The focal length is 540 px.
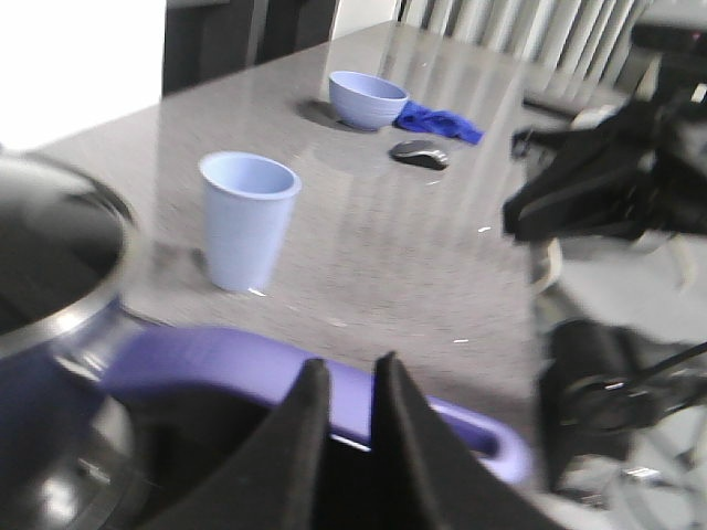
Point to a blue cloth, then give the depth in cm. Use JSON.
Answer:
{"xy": [440, 120], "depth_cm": 111.9}

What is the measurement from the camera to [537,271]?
2.282 ft

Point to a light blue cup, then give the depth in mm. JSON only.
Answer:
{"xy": [244, 220], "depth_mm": 460}

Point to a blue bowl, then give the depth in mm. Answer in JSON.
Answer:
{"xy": [367, 98], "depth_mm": 947}

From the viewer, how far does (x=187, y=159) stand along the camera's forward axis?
706mm

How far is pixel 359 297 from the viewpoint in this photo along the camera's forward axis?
1.782ft

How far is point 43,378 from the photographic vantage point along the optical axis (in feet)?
0.70

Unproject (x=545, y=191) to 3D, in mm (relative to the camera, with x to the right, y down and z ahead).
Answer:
(104, -28, 298)

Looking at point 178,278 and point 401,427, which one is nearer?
point 401,427

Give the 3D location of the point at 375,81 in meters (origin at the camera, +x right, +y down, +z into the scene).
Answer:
(0.041, -0.319, 1.075)

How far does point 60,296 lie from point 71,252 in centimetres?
3.4

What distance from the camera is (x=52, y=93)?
64.3 centimetres

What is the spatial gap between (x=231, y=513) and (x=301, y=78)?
1.26 metres

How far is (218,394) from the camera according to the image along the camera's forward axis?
20.5 centimetres

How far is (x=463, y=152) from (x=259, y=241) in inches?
26.38

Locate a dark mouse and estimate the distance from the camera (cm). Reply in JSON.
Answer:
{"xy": [420, 154], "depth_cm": 90.3}

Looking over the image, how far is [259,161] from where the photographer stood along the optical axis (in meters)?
0.51

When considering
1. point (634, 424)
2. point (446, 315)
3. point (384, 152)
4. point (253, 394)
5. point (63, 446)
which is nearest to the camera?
point (253, 394)

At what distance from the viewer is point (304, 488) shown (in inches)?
2.67

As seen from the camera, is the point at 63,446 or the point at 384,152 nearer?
the point at 63,446

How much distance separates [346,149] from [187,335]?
705 millimetres
